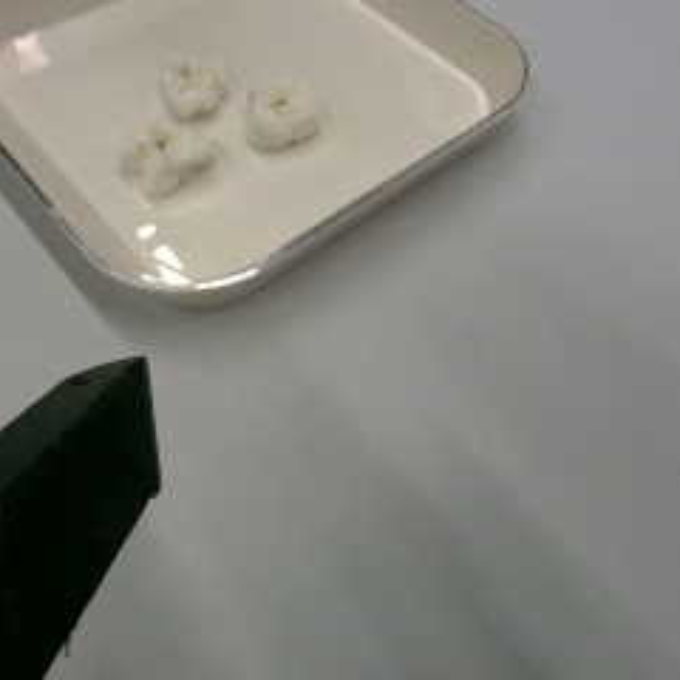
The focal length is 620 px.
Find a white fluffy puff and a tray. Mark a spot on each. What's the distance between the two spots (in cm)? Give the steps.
White fluffy puff: pixel (281, 106), depth ~ 19.1 cm
Tray: pixel (46, 63), depth ~ 20.6 cm
Difference in the image plane ~ 8.4 cm
Depth difference = 20.6 - 19.1 = 1.5 cm
Total distance = sqrt(difference in the image plane**2 + depth difference**2) = sqrt(8.4**2 + 1.5**2) = 8.5 cm
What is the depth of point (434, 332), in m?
0.16
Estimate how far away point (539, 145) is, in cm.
20.3
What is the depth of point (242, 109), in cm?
19.9
